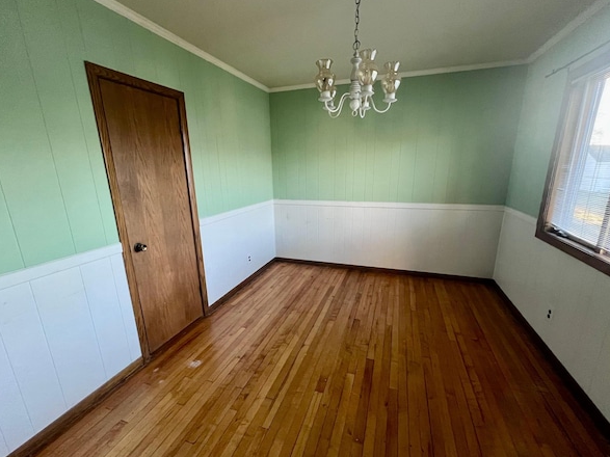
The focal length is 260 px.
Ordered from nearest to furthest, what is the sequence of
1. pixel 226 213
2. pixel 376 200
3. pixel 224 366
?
pixel 224 366
pixel 226 213
pixel 376 200

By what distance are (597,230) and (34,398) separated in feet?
11.6

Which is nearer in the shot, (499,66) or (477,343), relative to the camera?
(477,343)

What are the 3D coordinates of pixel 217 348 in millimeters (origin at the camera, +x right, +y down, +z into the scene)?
(-755, 1048, 2247)

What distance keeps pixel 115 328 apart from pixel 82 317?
0.26m

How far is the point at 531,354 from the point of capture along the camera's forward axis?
204 cm

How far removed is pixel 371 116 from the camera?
3.36 metres

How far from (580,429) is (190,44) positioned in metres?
3.93

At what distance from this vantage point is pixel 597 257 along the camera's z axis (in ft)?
5.09

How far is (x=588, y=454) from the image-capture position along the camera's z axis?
1.30 meters

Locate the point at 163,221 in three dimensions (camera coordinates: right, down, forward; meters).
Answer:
(-1.18, -0.05, 2.22)

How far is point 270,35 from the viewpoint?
2.23 m

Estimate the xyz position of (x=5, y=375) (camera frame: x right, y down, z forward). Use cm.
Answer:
(-153, 75, 135)

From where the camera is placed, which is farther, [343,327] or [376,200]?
[376,200]

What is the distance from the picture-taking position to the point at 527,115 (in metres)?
2.70

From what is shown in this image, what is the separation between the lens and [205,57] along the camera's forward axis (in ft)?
8.42

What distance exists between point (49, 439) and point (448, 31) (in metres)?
3.95

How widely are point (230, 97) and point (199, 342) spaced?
8.45 ft

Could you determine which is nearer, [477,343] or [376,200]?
[477,343]

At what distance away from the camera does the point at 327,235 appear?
3941 millimetres

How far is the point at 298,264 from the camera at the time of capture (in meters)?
4.20

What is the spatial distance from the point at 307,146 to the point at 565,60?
267 centimetres

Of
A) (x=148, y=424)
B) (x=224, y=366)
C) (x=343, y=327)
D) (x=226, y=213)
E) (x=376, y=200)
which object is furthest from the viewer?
(x=376, y=200)
